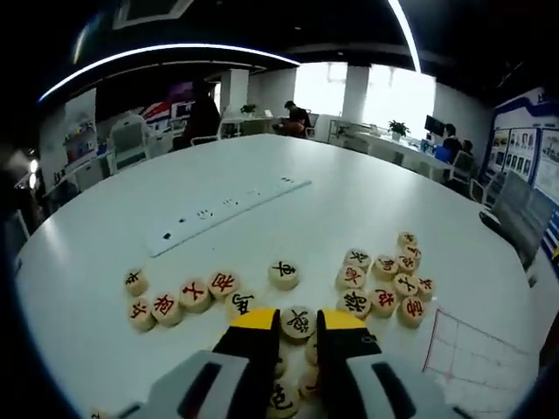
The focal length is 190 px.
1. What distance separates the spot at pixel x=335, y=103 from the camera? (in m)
3.957 m
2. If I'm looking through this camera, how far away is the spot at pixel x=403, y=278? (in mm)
148 mm
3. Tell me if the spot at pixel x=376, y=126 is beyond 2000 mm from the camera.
Yes
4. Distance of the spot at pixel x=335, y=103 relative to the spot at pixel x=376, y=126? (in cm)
142.0 cm
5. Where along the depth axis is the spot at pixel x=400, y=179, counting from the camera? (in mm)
450 mm
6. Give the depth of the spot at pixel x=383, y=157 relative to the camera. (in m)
2.382 m
